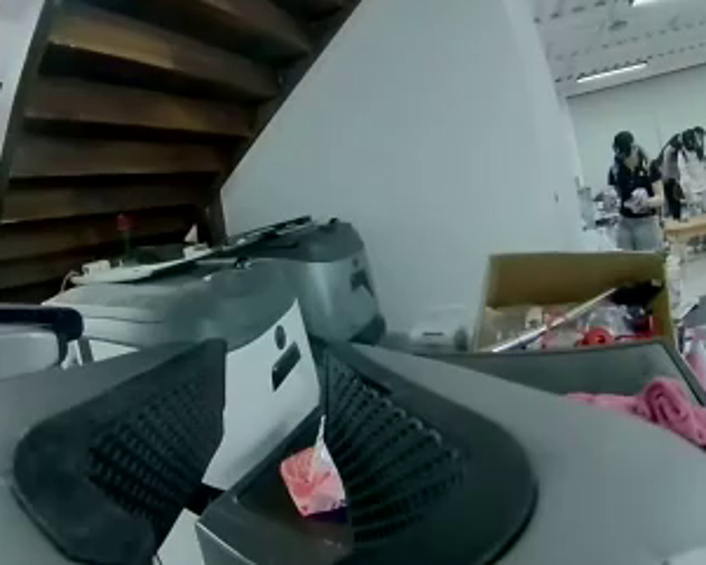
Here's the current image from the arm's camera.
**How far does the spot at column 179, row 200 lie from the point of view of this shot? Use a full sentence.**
The camera depth at the spot at column 179, row 200 is 1.778 m.

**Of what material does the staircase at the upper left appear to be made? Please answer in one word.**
Wood

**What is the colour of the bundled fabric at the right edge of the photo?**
Pink

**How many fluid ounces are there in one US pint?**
There are 16 US fluid ounces in one US pint.

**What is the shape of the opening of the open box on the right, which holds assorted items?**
Roughly rectangular

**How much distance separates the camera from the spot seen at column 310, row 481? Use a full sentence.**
From the lens, the spot seen at column 310, row 481 is about 0.403 m away.

